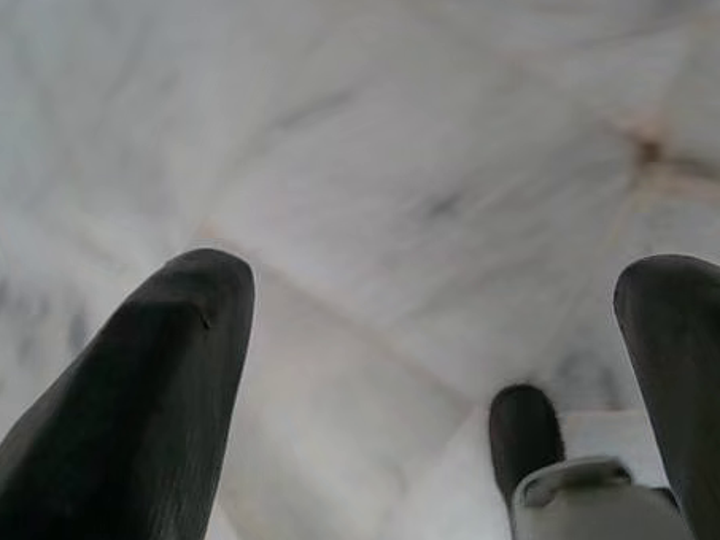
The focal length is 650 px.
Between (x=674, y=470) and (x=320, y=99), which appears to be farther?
(x=320, y=99)

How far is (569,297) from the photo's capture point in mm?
634

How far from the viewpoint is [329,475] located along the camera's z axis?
0.66m

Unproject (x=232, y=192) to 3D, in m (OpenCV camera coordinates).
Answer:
(-0.134, -0.082, 0.692)

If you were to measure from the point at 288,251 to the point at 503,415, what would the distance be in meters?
0.27

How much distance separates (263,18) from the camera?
0.77 meters

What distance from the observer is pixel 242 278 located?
0.319 ft

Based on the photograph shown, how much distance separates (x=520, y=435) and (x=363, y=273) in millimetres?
218

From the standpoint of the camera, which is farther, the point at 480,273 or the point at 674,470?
the point at 480,273

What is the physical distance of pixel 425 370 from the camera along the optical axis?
650 millimetres

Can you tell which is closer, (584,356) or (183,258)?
(183,258)

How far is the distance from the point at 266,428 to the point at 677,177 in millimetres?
488

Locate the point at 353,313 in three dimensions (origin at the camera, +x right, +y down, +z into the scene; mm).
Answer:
(-6, 44, 662)

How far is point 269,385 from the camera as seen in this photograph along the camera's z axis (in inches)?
26.40

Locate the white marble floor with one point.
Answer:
(404,94)

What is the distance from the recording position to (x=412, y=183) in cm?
66.2

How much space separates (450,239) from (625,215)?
176 millimetres

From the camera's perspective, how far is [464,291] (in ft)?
2.12
